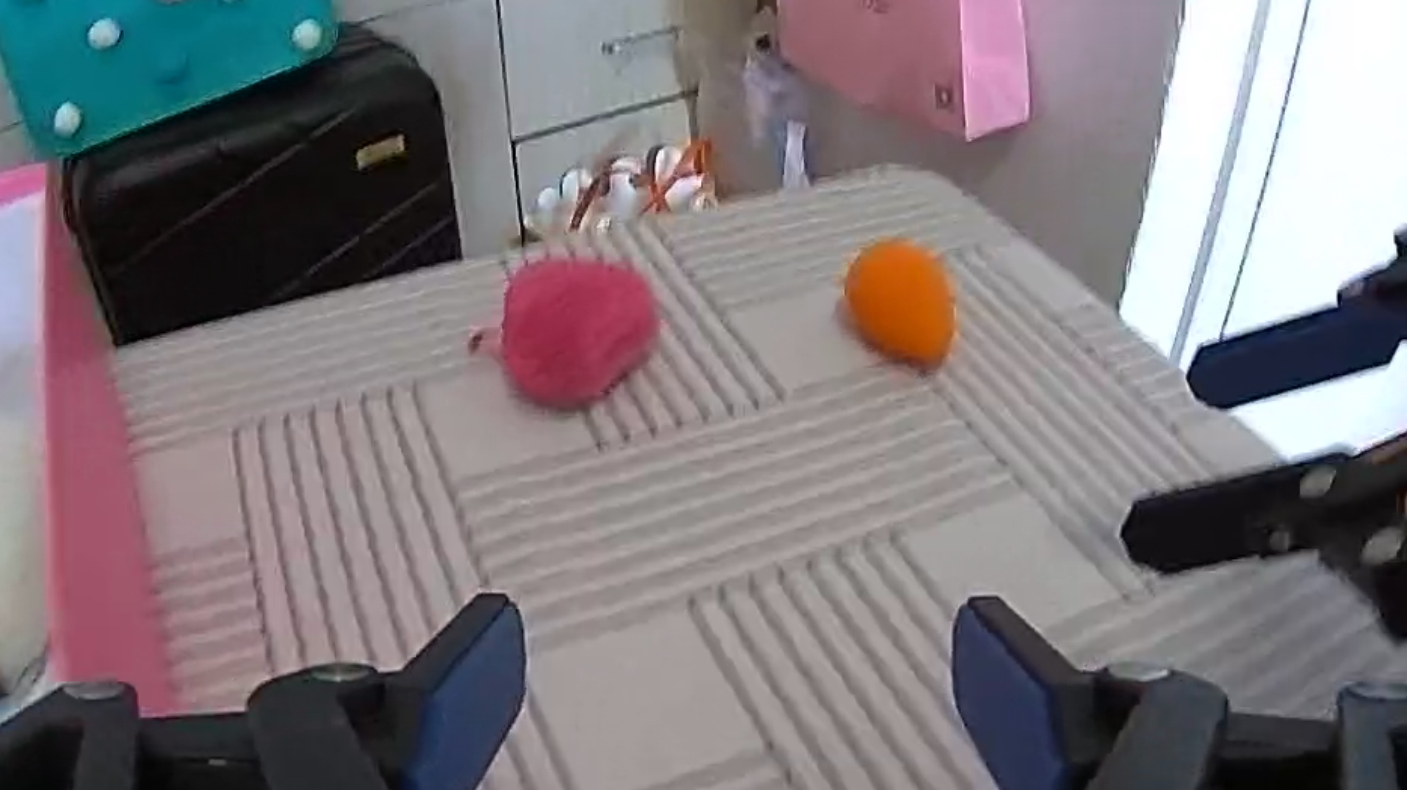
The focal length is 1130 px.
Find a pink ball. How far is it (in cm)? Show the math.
Location: (575, 336)
Opposite edges: (534, 406), (607, 261)
Apparent size = √((607 − 534)² + (406 − 261)²) = 162 px
True size ≈ 6.1 cm
Distance from the camera = focal length × true size ÷ apparent size = 1130 × 6.1 ÷ 162 = 42.5 cm
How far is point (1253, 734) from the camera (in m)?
0.093
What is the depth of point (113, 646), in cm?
23.4
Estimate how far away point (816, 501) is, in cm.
37.8
